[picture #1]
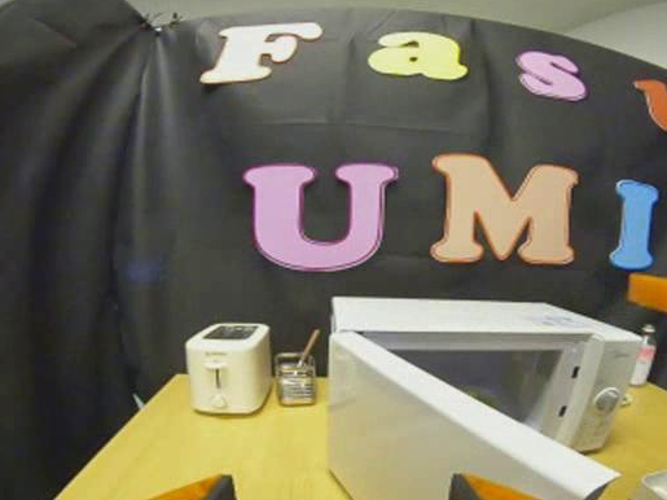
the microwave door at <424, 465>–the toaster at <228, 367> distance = 442 mm
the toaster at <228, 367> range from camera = 635 mm
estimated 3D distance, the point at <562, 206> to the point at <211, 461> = 937 mm
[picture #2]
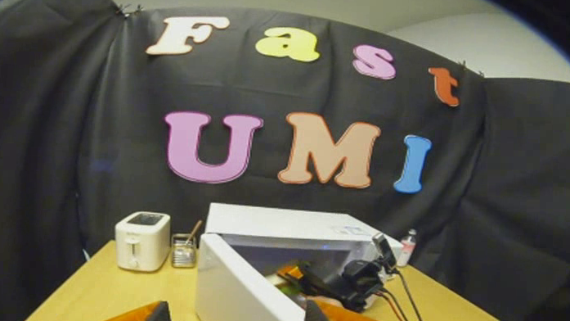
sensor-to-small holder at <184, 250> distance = 694 mm
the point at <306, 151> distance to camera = 892 mm
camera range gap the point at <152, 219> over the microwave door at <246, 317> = 426 mm
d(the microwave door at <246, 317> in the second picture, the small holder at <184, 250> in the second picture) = 501 mm
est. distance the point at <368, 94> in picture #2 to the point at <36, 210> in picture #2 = 1243 mm
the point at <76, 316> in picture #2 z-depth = 296 mm
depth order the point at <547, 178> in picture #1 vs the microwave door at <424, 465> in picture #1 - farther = the point at <547, 178> in picture #1
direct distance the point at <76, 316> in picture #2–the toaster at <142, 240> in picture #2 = 284 mm
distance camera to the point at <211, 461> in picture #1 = 486 mm
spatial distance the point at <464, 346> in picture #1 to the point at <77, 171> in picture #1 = 836 mm
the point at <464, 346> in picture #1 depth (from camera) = 478 mm
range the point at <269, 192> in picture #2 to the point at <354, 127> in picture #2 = 412 mm
